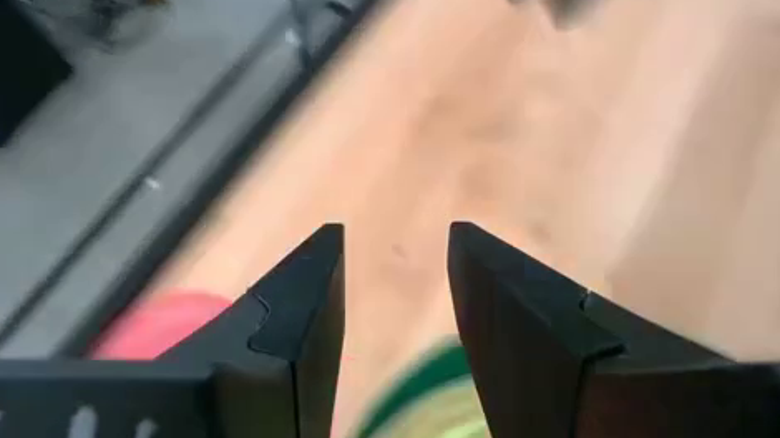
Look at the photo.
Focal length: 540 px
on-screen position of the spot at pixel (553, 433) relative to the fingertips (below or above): below
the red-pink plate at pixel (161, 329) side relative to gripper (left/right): left
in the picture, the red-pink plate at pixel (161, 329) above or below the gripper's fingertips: below
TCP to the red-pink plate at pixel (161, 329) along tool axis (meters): 0.240
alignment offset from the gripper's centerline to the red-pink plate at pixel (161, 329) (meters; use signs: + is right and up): [-0.148, -0.203]
